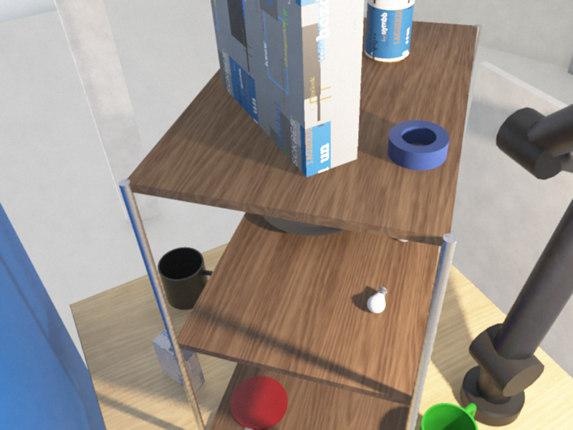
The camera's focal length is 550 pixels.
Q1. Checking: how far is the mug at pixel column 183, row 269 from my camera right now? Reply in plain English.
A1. It's about 1088 millimetres away.

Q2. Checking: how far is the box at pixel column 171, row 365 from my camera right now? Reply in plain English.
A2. It's about 894 millimetres away.

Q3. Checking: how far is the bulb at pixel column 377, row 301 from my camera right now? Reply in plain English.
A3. It's about 679 millimetres away.

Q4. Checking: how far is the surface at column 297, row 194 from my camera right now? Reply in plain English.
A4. It's about 481 millimetres away.

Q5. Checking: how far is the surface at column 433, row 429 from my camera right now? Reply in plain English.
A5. It's about 816 millimetres away.

